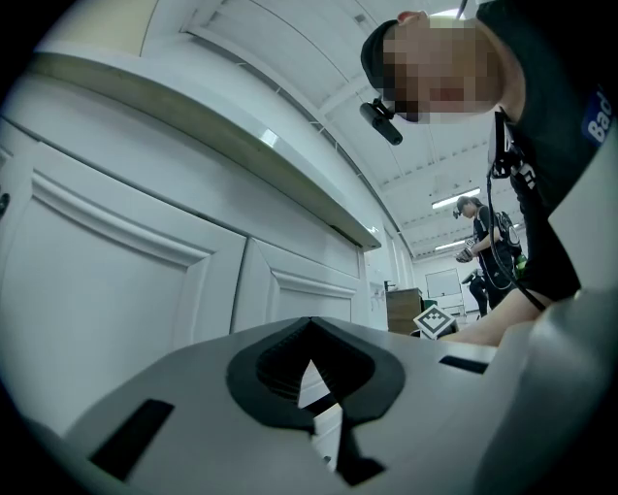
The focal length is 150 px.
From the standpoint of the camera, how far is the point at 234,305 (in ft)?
0.426

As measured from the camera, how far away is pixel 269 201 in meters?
0.197

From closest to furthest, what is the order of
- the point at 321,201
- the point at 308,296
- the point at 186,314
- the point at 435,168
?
the point at 186,314, the point at 308,296, the point at 321,201, the point at 435,168

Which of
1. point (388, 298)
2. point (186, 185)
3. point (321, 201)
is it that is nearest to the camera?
point (186, 185)

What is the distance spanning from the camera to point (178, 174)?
11.1 cm

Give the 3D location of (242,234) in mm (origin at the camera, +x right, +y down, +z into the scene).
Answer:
(-76, -15, 158)

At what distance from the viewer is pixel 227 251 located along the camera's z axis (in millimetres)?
138

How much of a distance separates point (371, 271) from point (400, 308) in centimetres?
82.3

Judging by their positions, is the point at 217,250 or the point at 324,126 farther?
the point at 324,126

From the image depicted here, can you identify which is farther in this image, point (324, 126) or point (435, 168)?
point (435, 168)

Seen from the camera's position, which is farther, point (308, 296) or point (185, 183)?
point (308, 296)

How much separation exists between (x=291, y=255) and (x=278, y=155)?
0.434 ft

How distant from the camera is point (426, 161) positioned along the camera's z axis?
6.836ft

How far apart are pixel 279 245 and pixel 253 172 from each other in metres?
0.109

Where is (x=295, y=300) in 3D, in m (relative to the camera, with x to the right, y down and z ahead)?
(-0.018, 0.072, 0.191)

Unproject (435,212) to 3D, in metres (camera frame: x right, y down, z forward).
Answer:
(3.567, -1.000, 3.333)

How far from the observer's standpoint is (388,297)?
1384 millimetres

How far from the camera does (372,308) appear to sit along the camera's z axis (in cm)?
81.2

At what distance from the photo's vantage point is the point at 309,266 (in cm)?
22.0

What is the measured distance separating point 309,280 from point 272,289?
64 millimetres

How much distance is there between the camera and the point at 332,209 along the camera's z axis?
0.260 meters

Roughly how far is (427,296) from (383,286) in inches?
219.11

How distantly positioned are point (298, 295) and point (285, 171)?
0.173m
